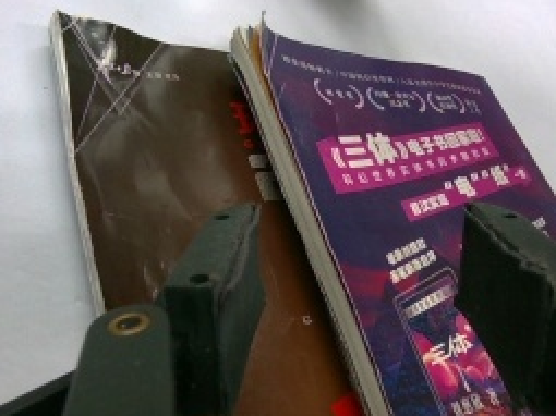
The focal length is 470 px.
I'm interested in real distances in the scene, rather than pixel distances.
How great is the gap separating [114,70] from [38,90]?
0.027m

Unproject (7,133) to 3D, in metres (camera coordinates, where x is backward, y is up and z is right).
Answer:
(-0.164, 0.025, -0.089)

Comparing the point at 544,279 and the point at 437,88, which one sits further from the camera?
the point at 437,88

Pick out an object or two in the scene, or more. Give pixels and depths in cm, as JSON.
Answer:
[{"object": "purple book", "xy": [406, 194], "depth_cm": 20.2}, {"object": "brown book", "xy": [155, 162], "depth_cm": 17.7}]

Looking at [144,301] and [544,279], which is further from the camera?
[144,301]

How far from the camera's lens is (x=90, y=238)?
0.495 feet

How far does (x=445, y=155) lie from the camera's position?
0.759 ft

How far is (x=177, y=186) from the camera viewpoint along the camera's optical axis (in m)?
0.177

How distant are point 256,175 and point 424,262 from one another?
76 millimetres

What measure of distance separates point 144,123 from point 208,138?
0.081 feet

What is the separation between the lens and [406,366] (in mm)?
154

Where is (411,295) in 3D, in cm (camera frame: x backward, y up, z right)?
(-17.3, -3.3, 5.0)

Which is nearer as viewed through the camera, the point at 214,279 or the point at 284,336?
the point at 214,279

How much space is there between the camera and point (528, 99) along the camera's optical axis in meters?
0.354

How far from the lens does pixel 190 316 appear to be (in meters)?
0.072

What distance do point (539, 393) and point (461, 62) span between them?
12.16 inches

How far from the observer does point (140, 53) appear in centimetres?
19.7

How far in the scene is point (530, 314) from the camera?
7.3 cm
